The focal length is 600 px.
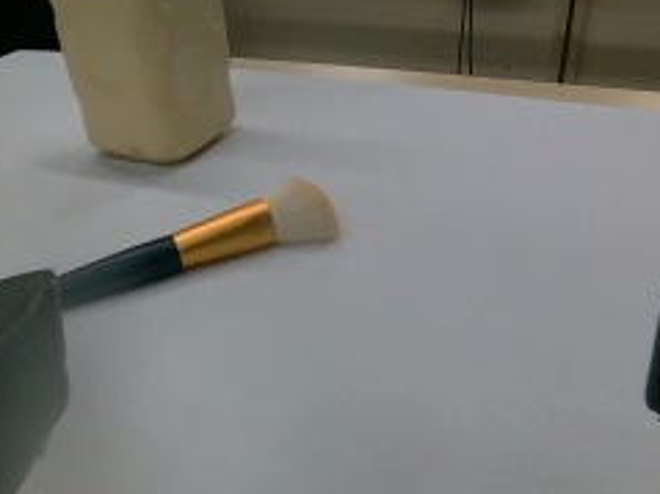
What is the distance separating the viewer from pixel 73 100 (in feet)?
1.618

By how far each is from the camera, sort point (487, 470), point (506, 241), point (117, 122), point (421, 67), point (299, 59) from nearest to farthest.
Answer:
point (487, 470), point (506, 241), point (117, 122), point (421, 67), point (299, 59)

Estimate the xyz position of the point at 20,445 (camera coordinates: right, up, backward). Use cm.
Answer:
(-3.9, -2.5, -7.3)

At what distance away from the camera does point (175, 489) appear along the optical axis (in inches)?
6.98

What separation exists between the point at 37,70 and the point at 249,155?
33.2 cm

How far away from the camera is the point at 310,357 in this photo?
222 millimetres

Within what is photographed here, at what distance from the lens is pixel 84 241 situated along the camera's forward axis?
0.982 ft

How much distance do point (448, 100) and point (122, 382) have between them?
31.6 cm

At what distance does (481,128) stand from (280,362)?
0.237 m

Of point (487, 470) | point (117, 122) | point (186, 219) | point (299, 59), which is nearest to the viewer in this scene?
point (487, 470)

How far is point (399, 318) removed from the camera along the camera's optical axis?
23.9 centimetres

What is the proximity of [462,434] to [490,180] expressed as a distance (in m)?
0.175

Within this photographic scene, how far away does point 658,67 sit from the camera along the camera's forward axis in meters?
1.372

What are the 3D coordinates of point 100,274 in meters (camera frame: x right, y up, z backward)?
(-0.099, -0.012, -0.255)

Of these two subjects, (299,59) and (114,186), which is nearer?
(114,186)

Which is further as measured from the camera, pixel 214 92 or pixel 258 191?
pixel 214 92

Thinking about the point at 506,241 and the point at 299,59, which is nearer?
the point at 506,241

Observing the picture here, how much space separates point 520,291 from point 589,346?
0.038 metres

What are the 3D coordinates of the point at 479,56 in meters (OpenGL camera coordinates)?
(0.364, 0.468, -1.491)

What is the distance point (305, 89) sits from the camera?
0.477 meters

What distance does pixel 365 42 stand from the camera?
62.37 inches

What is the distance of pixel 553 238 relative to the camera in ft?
0.921

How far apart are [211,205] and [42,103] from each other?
0.259 metres
